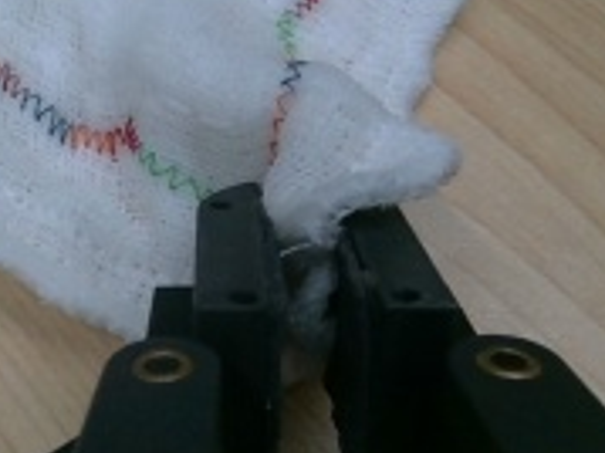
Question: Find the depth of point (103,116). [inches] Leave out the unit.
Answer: 4.0

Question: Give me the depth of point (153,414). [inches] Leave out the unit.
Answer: 2.4

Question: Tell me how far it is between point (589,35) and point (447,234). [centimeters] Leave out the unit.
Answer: 5.6

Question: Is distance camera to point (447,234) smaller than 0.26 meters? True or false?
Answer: True.

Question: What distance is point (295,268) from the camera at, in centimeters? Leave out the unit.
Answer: 9.1

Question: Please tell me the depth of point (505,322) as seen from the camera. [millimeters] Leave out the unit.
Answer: 124

